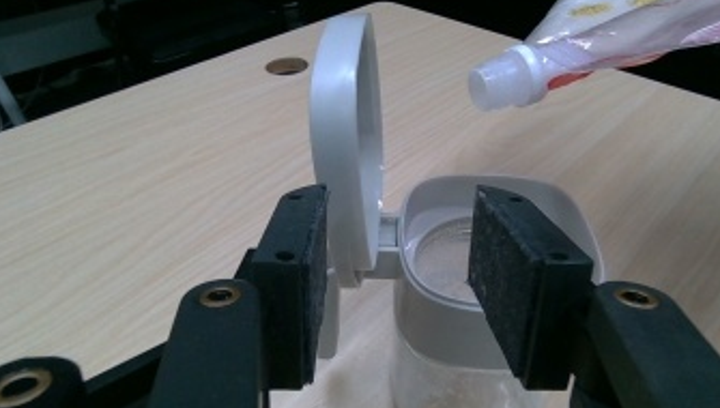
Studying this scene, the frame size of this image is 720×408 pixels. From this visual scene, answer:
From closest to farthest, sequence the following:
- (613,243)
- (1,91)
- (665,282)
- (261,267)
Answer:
(261,267) < (665,282) < (613,243) < (1,91)

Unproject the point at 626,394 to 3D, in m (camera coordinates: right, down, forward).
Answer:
(0.035, 0.025, 0.059)

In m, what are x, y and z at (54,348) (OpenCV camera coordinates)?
(-0.174, 0.083, 0.263)

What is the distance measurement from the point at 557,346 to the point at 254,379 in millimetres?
55

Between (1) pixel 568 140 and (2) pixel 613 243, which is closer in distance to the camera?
(2) pixel 613 243

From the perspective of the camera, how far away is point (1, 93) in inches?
55.09

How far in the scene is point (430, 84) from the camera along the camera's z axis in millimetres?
499

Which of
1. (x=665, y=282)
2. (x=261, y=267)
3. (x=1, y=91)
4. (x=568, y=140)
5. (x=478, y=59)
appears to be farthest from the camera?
(x=1, y=91)

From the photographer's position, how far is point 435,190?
205 mm

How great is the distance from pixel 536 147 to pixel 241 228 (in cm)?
25.7

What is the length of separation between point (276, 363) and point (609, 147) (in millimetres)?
402

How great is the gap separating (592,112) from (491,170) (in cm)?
14.8

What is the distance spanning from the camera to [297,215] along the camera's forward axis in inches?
3.80

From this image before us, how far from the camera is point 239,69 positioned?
538 mm

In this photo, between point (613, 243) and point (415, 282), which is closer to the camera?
point (415, 282)

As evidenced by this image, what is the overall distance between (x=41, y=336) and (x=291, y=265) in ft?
0.88

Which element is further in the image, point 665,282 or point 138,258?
point 138,258

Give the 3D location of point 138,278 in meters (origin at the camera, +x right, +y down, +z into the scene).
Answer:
(-0.143, 0.048, 0.302)

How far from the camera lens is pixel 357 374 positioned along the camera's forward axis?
0.24m

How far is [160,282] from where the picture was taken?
299 millimetres

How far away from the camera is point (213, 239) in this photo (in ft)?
1.07

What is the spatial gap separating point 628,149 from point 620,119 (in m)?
0.05

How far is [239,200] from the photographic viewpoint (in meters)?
0.36
